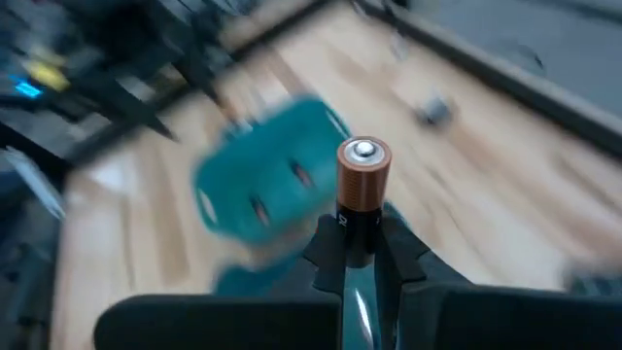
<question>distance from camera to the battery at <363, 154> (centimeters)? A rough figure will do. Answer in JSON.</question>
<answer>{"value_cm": 9}</answer>
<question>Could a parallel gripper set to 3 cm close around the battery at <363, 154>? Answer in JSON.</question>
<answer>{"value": true}</answer>
